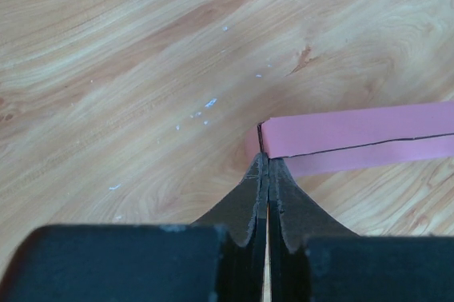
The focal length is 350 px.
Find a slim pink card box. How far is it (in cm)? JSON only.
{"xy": [325, 142], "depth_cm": 14.0}
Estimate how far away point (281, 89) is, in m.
0.24
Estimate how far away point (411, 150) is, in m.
0.16
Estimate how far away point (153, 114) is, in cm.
22.2
